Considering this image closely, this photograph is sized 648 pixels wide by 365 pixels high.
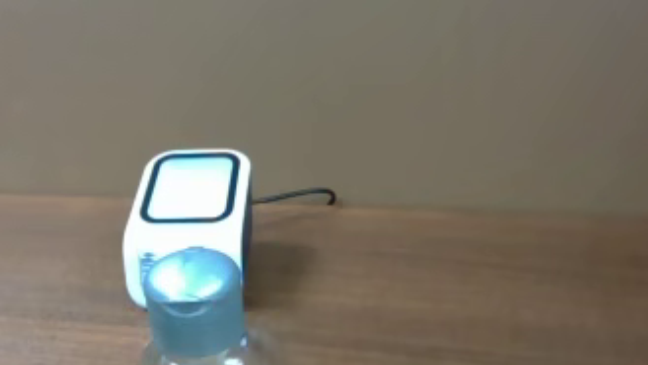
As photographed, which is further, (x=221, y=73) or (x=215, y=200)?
(x=221, y=73)

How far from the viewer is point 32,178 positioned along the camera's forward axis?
70.7 centimetres

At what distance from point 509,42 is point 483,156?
0.348 feet

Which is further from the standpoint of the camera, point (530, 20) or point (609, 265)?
point (530, 20)

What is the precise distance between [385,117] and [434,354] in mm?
260

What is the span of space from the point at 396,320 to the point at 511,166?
22.7 centimetres

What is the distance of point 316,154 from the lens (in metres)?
0.641

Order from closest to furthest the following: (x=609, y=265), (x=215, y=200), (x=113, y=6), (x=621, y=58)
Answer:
1. (x=215, y=200)
2. (x=609, y=265)
3. (x=621, y=58)
4. (x=113, y=6)

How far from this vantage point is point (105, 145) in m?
0.676

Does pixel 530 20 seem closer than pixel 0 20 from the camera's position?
Yes

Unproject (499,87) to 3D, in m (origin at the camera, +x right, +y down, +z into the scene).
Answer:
(0.154, -0.083, 0.587)

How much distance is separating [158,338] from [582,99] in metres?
0.484

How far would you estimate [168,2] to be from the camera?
0.606 metres

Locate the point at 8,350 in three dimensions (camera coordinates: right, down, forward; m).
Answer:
(-0.225, 0.119, 0.433)

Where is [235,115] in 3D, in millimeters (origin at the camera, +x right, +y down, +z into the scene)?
(-90, -66, 639)

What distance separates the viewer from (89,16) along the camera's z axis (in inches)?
24.54

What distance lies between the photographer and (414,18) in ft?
1.891

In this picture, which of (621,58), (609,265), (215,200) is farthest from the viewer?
(621,58)

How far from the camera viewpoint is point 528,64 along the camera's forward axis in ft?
1.889

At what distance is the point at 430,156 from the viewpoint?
24.53 inches

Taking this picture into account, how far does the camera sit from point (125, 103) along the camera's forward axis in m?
0.652

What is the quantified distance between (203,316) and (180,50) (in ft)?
1.549

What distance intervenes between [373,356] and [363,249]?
154mm
